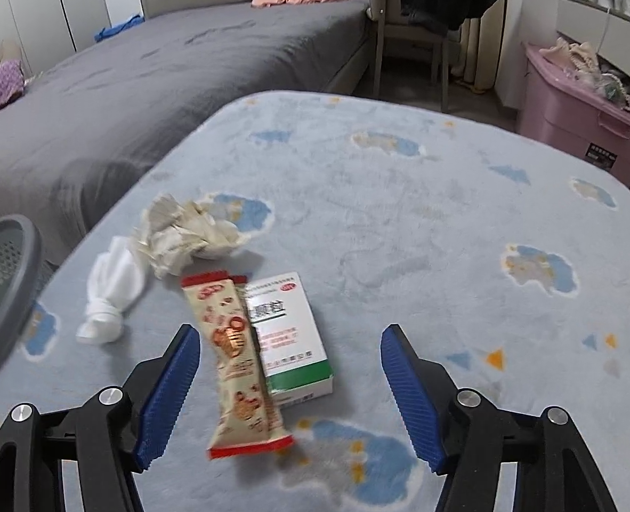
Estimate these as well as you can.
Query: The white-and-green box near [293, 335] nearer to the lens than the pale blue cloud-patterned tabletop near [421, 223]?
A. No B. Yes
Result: B
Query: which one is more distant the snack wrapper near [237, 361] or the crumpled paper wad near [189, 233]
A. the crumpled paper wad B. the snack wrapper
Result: A
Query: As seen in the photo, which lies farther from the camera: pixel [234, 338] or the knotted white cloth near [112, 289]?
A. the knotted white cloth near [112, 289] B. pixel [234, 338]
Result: A
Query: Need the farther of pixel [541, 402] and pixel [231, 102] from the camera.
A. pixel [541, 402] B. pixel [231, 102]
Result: B
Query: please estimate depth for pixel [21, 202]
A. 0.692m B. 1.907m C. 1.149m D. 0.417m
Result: D
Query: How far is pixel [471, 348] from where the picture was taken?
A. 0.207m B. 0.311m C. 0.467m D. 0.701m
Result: A
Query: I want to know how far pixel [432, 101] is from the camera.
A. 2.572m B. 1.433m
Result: B
